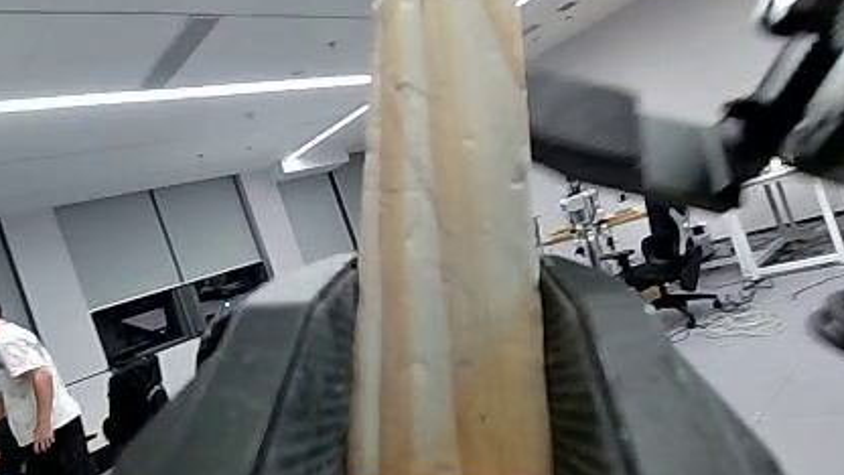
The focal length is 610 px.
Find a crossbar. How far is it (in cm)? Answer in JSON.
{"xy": [445, 68], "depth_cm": 10.0}
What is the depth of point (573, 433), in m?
0.070
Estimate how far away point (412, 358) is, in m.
0.085
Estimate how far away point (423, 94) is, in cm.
9.9
